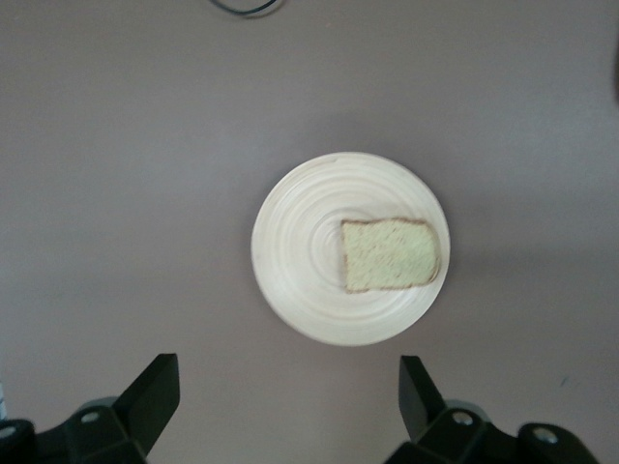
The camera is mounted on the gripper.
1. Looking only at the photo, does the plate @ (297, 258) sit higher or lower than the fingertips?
higher
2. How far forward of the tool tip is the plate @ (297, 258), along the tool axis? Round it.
45 centimeters
